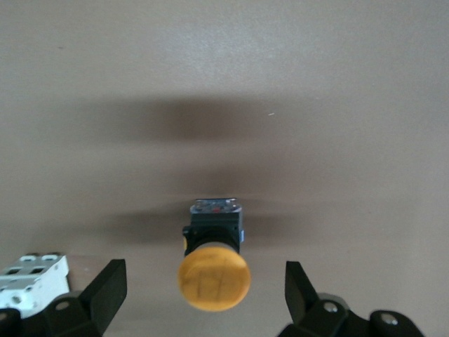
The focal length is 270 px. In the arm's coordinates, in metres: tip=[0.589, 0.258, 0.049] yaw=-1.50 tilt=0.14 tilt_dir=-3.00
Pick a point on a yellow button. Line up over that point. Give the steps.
Yellow button: pixel (213, 279)
Spot straight below the gripper: (208, 268)
Error right in the picture ~ 0.004 m
Error up in the picture ~ 0.009 m (as if seen from straight overhead; perspective puts the point's pixel below the landing spot)
Picture right, in the arm's axes = (cos(yaw), sin(yaw)) = (cos(-1.50), sin(-1.50)) = (0.071, -0.997)
Picture up, in the arm's axes = (-sin(yaw), cos(yaw)) = (0.997, 0.071)
Move = error right * picture right + error up * picture up = 0.004 * (0.071, -0.997) + 0.009 * (0.997, 0.071) = (0.009, -0.003) m
Goal = tip + move = (0.589, 0.258) + (0.009, -0.003) = (0.598, 0.255) m
Distance to move = sqrt(0.009**2 + (-0.003)**2) = 0.009 m
Lined up before the move (within 0.02 m)? 0.009 < 0.02, so yes
